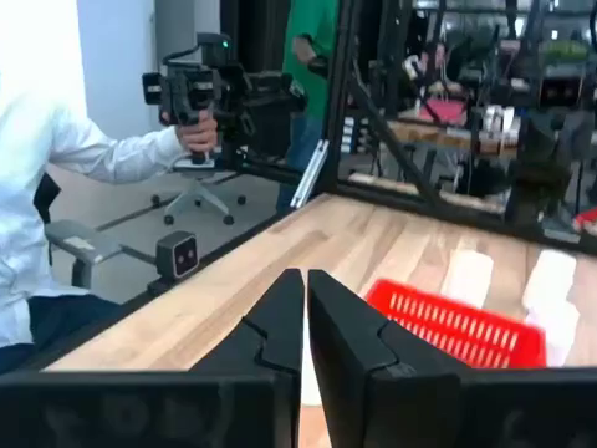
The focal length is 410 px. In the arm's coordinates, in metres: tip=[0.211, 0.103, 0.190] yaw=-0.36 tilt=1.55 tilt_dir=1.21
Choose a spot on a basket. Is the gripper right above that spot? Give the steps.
Basket: pixel (494, 342)
Where the gripper would land: below the image
Gap right in the image ≈ 0.193 m
Gap up in the image ≈ 0.208 m
Image right, in the arm's axes = (cos(yaw), sin(yaw)) = (cos(-0.36), sin(-0.36)) = (0.936, -0.352)
Image up, in the arm's axes = (-sin(yaw), cos(yaw)) = (0.352, 0.936)
Move = gap right * image right + gap up * image up = 0.193 * (0.936, -0.352) + 0.208 * (0.352, 0.936) = (0.254, 0.127) m
Target = tip + move = (0.211, 0.103) + (0.254, 0.127) = (0.465, 0.230) m
Length of the move = sqrt(0.254^2 + 0.127^2) = 0.284 m
Lined up (within 0.02 m)? 0.284 >= 0.02, so no
